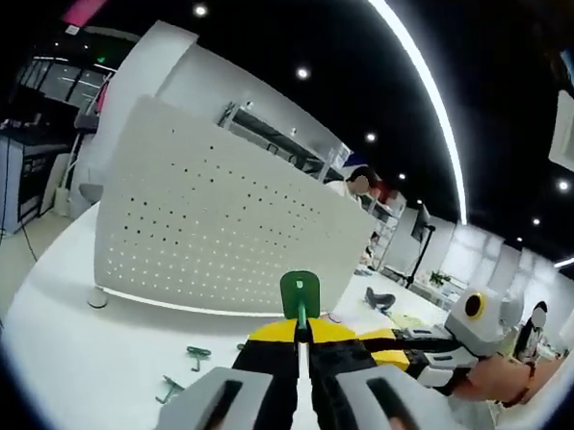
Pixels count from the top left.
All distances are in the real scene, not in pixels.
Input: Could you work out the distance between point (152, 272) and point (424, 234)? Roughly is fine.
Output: ~99 inches
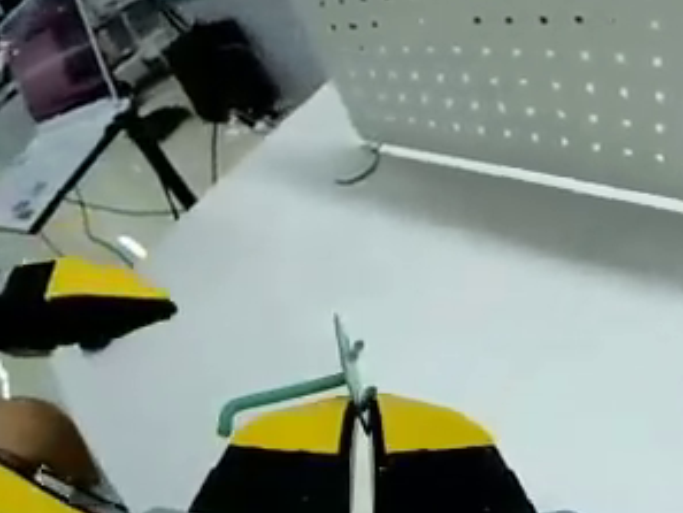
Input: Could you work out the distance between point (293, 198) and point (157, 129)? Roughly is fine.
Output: ~117 inches
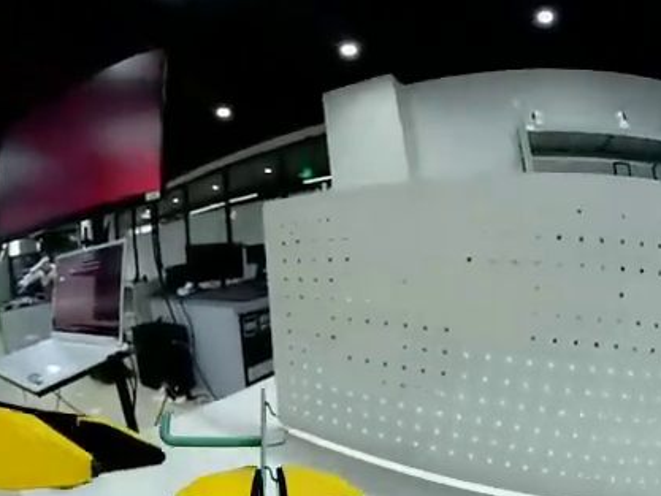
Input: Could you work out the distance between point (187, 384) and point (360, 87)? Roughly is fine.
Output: ~116 inches
